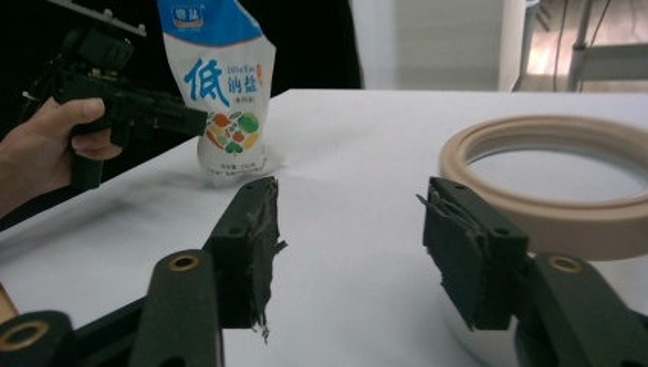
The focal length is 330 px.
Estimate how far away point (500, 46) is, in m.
1.472
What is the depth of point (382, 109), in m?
0.467
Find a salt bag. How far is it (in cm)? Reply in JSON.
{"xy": [219, 49], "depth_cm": 29.2}
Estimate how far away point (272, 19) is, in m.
1.407
